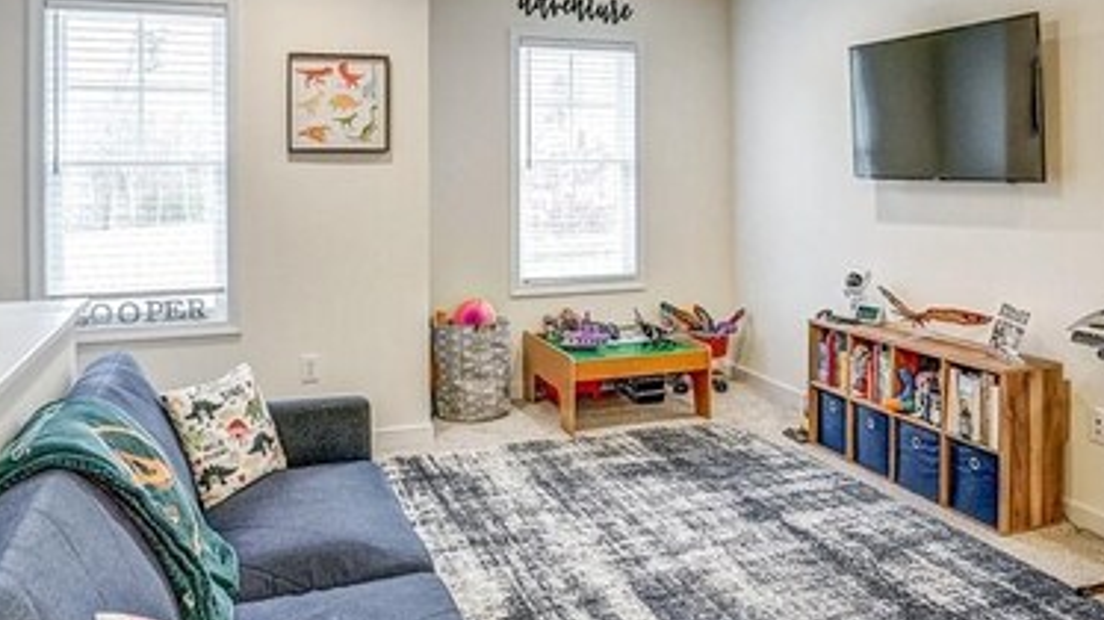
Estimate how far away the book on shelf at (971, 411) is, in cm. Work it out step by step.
Edges: (974, 372), (970, 442)
Physical size ≈ 27.8 cm
Size in the image = sqrt((974 - 970)^2 + (442 - 372)^2) = 70 px
Focal length ≈ 930 px
Depth = focal length * physical size / size in the image = 930 * 27.8 / 70 = 369.3 cm
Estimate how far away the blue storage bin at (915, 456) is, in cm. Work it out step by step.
Edges: (920, 427), (918, 494)
Physical size ≈ 28.8 cm
Size in the image = sqrt((920 - 918)^2 + (494 - 427)^2) = 67 px
Depth = focal length * physical size / size in the image = 930 * 28.8 / 67 = 399.8 cm
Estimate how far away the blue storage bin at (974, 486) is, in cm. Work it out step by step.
Edges: (974, 447), (974, 520)
Physical size ≈ 28.5 cm
Size in the image = 520 - 447 = 73 px
Depth = focal length * physical size / size in the image = 930 * 28.5 / 73 = 363.1 cm
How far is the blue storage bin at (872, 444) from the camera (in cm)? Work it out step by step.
Edges: (873, 408), (873, 472)
Physical size ≈ 28.9 cm
Size in the image = 472 - 408 = 64 px
Depth = focal length * physical size / size in the image = 930 * 28.9 / 64 = 420.0 cm
